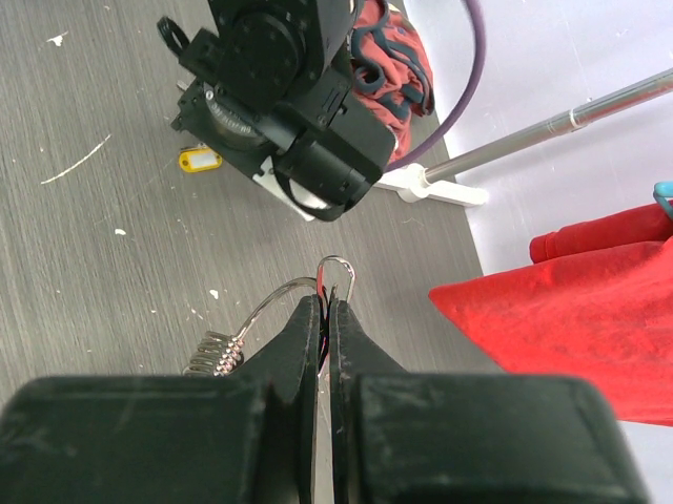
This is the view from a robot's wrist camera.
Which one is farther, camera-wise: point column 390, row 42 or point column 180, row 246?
Point column 390, row 42.
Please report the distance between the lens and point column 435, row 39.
~778 millimeters.
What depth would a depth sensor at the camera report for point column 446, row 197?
~700 millimeters.
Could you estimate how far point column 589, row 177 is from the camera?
~630 millimeters.
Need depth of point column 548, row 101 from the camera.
~652 millimeters.
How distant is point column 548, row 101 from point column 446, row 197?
~217 millimeters.
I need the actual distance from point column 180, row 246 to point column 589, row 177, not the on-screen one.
~600 millimeters.
